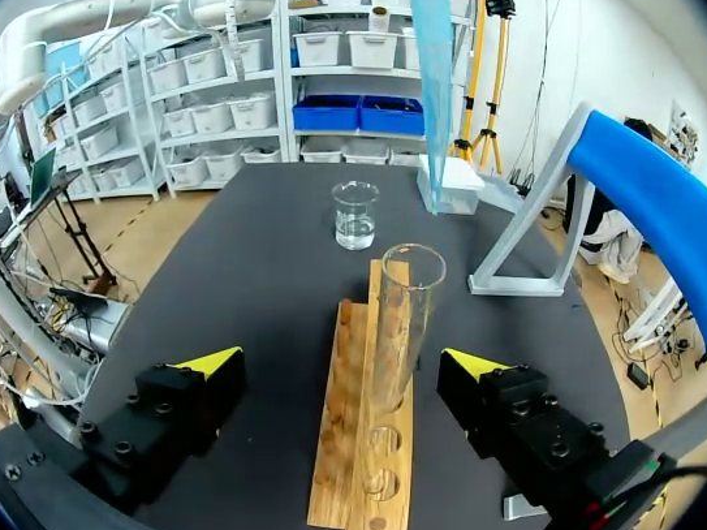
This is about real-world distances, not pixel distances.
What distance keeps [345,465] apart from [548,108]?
2.804 metres

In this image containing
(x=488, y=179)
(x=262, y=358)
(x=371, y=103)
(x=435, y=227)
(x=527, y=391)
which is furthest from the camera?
(x=371, y=103)

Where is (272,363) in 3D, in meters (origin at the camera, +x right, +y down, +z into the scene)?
(-0.085, 0.106, 0.270)

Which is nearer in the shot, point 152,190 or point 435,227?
point 435,227

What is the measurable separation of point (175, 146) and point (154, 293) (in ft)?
8.001

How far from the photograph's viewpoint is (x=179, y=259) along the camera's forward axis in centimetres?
38.3

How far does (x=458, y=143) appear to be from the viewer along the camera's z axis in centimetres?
149.8

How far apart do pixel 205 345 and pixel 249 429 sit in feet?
0.381

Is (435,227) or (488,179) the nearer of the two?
(435,227)

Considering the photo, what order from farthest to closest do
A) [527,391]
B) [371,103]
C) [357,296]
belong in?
[371,103], [357,296], [527,391]

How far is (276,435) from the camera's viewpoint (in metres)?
0.213

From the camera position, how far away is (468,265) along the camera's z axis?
1.269 ft

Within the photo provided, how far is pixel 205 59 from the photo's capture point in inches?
50.72

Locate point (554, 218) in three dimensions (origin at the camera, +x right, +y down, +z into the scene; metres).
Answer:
(1.804, -0.400, 1.961)

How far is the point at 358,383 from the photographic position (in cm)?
24.0

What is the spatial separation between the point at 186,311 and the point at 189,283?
0.179 feet

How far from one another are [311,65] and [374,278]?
1702 mm

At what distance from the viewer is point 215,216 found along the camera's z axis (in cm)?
47.2

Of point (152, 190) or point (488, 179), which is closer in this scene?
point (488, 179)

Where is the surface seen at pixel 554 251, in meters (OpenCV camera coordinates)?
(0.375, -0.021, 0.413)

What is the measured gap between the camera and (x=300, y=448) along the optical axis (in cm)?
20.6

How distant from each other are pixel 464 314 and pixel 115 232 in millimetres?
2606

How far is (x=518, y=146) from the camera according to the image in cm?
200.0
